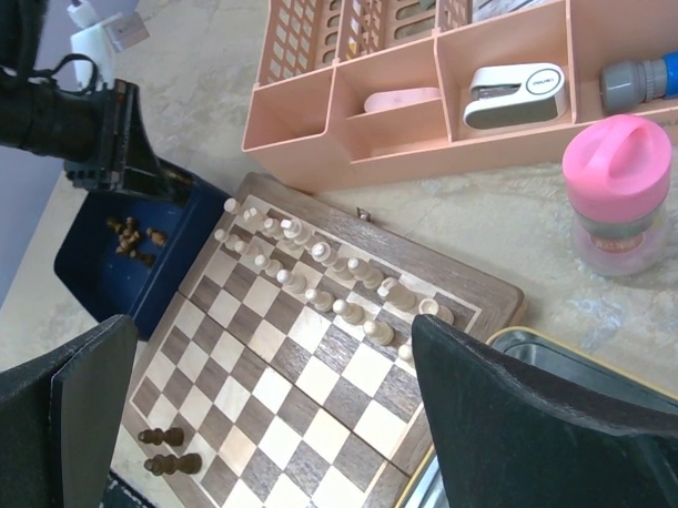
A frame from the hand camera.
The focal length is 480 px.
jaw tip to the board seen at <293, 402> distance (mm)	246
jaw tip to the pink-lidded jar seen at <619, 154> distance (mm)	174
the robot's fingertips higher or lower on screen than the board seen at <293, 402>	higher
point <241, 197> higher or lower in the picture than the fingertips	higher
